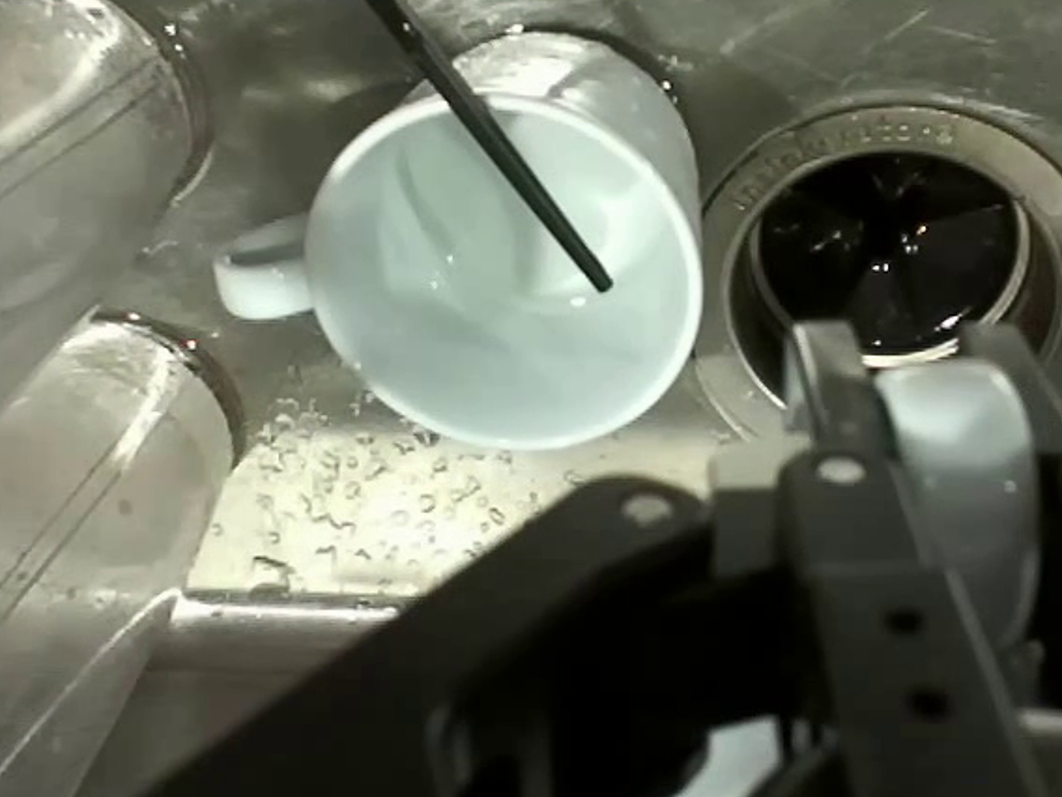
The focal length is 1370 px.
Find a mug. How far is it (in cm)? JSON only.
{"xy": [522, 362], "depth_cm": 32.0}
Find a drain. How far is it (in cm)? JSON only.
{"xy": [896, 221], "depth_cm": 37.8}
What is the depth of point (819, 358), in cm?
16.1
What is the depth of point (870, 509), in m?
0.12
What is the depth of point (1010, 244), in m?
0.37
